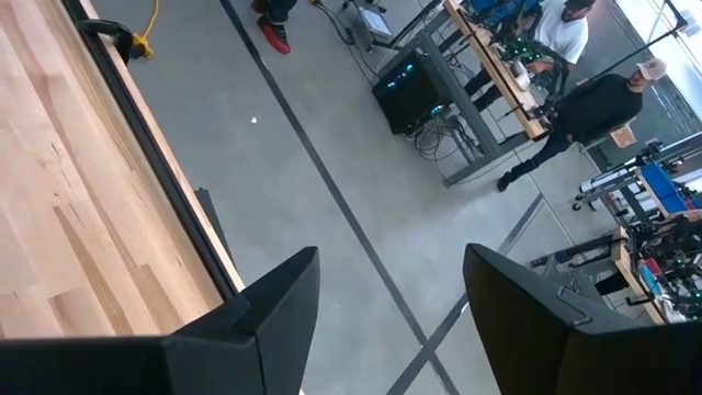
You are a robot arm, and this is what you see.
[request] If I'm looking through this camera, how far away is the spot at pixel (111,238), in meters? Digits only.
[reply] 0.491
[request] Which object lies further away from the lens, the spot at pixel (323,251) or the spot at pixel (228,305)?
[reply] spot at pixel (323,251)
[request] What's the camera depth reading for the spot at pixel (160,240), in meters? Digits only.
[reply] 0.531
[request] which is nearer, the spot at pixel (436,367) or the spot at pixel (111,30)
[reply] spot at pixel (111,30)
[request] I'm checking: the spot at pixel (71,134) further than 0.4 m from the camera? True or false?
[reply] True
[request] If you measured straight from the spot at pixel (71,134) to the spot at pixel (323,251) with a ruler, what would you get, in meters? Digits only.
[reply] 1.425
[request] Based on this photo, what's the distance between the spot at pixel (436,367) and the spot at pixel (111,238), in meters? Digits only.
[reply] 1.936
